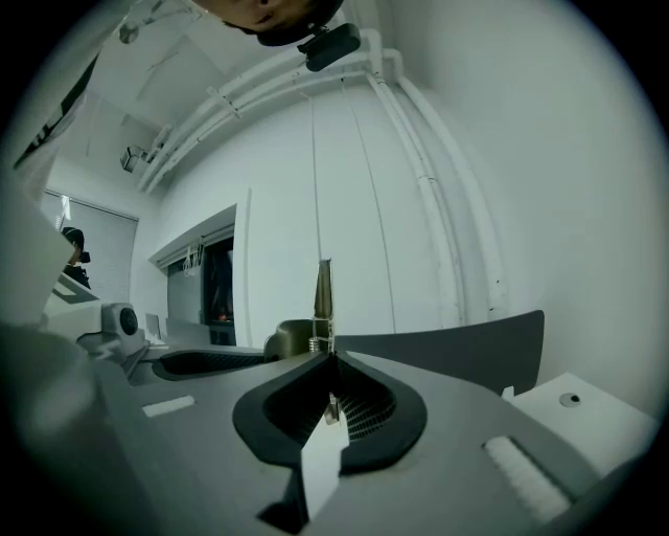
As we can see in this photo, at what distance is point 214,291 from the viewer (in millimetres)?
1209

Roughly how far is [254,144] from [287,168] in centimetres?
56.1

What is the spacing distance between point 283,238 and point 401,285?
24.89 inches

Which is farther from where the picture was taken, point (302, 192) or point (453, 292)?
point (302, 192)

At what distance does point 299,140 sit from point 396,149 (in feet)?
2.112

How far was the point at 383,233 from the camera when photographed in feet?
2.215

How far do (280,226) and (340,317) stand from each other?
0.575 m

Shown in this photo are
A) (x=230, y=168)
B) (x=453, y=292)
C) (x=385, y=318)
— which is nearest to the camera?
(x=453, y=292)

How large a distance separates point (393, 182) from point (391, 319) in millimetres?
635

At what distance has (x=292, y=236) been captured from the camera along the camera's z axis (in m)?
0.807

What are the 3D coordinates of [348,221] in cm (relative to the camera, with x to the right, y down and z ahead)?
(6.1, -21.2, 72.8)

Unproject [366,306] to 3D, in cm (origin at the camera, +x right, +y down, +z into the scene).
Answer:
(13.1, 17.0, 65.6)

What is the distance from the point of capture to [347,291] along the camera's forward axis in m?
0.688

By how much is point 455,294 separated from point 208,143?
8.413 ft

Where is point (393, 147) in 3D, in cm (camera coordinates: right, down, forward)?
(31.7, -65.4, 71.8)

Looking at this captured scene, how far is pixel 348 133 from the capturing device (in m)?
0.805

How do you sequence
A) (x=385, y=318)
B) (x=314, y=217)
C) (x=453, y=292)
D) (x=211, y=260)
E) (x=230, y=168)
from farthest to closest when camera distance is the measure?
(x=211, y=260)
(x=230, y=168)
(x=314, y=217)
(x=385, y=318)
(x=453, y=292)

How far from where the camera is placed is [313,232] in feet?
2.536

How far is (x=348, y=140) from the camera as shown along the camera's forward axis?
0.796m

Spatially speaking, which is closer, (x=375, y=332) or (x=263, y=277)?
(x=375, y=332)

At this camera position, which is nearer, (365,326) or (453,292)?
(453,292)

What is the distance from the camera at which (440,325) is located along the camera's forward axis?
21.78 inches

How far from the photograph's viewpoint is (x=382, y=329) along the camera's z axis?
62.2 centimetres
